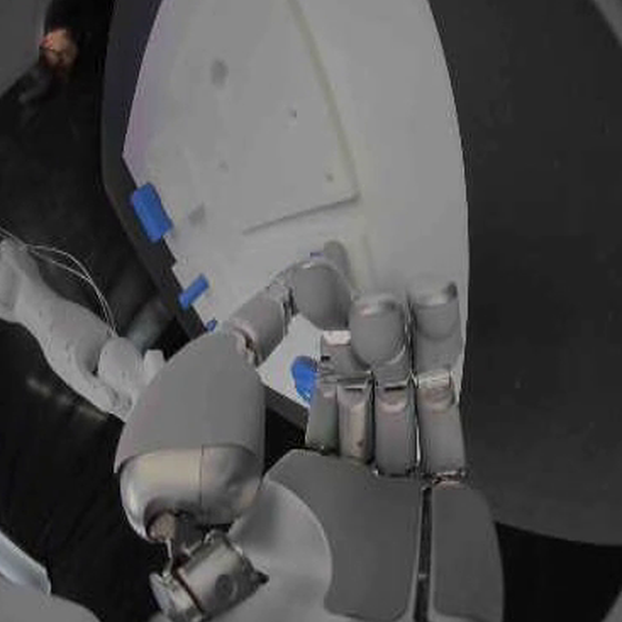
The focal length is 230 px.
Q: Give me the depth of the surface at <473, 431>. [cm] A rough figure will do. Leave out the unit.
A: 15
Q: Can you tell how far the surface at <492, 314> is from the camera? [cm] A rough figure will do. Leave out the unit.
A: 10
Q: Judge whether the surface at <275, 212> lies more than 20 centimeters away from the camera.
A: no
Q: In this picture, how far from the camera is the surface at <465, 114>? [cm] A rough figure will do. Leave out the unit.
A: 7
